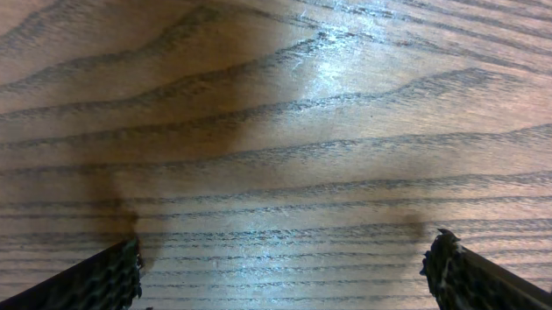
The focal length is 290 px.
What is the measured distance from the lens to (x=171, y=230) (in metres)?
0.096

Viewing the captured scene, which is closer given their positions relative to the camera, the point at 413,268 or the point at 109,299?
the point at 109,299

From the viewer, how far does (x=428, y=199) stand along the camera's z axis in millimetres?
100

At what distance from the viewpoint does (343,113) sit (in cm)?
8.8

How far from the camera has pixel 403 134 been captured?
92 mm

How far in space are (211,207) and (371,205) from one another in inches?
2.16

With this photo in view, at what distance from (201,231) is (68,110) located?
0.178 ft

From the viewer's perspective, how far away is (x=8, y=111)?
80 millimetres

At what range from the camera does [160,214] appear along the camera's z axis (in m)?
0.094

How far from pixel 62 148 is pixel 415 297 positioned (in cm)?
13.8

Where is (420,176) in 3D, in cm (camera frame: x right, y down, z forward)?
(4.9, 0.7, 9.7)

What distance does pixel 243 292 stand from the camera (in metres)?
0.106

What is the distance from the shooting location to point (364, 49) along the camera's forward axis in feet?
0.271

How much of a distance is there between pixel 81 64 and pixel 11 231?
0.061 meters

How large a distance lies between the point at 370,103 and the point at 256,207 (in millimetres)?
50

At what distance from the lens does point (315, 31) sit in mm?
80

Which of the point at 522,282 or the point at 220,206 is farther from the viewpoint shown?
the point at 220,206

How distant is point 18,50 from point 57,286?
0.062 metres

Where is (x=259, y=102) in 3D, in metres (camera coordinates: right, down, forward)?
(-0.005, -0.016, 0.085)

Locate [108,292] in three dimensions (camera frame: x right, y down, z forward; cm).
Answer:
(-4.8, 3.9, 8.0)
